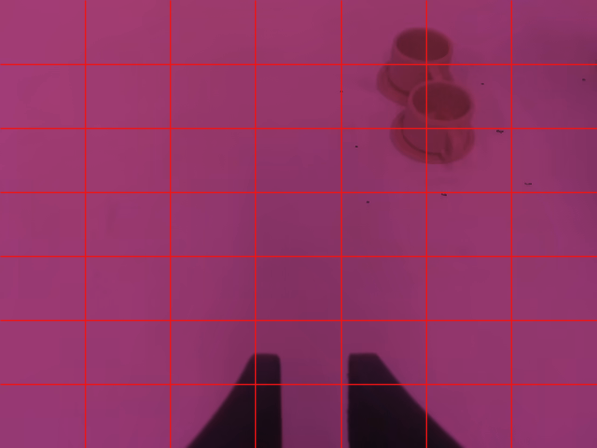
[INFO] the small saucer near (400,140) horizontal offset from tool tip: Right: 87 mm.
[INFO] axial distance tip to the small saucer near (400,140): 289 mm.
